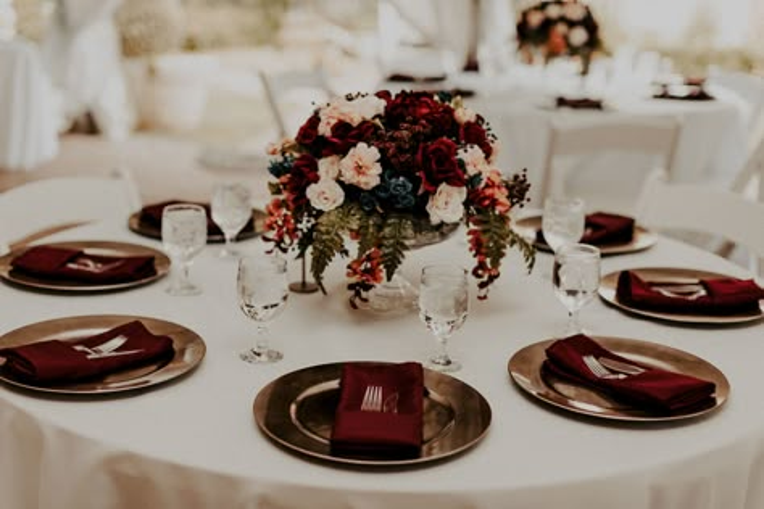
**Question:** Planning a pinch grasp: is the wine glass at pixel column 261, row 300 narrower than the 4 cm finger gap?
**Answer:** No.

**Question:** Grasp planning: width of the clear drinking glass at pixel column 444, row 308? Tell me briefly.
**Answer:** Probably around 7 cm.

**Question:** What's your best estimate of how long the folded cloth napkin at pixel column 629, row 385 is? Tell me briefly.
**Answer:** It comes to about 24 cm.

